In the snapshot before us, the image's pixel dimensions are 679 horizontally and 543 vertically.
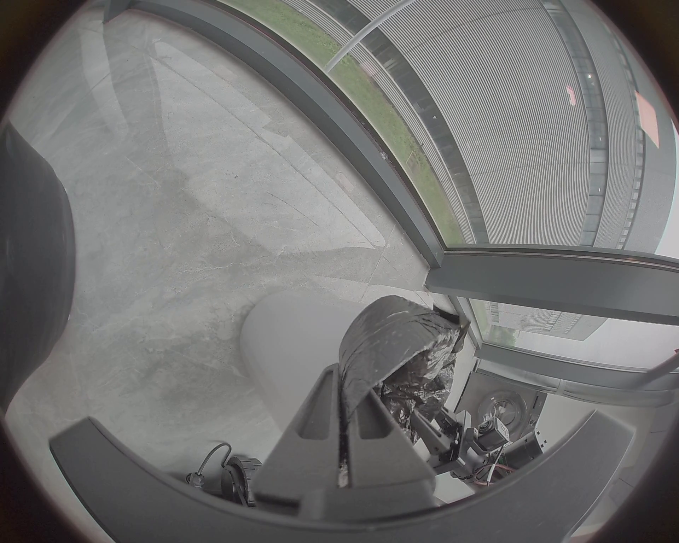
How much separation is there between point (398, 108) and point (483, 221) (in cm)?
38.7

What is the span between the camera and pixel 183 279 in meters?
0.227

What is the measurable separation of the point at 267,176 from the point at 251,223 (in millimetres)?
89

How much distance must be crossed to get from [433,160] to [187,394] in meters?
0.704

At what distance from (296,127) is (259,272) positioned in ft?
0.952

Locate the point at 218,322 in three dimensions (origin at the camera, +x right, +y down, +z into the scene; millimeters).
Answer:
(-199, 83, 263)

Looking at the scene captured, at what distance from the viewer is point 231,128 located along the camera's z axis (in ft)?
0.762

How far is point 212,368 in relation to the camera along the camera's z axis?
0.841 feet

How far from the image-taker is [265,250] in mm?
301

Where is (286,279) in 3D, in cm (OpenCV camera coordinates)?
(-9.7, 1.3, 32.7)

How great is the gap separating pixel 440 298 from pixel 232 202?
80.2 centimetres

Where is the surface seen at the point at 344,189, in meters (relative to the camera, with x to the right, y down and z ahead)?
(0.012, -0.182, 0.382)

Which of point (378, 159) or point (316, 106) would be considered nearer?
point (316, 106)

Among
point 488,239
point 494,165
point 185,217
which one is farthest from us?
point 488,239

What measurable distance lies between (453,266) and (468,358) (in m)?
1.305

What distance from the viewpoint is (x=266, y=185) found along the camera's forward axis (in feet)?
0.941

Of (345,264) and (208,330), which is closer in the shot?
(208,330)

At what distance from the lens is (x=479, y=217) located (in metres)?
0.436

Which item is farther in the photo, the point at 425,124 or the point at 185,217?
the point at 425,124

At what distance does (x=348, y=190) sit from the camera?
1.273 feet

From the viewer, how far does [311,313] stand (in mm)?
358

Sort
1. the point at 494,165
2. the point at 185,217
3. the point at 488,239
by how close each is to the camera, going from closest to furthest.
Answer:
the point at 185,217
the point at 494,165
the point at 488,239

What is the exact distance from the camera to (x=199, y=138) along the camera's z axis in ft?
0.678
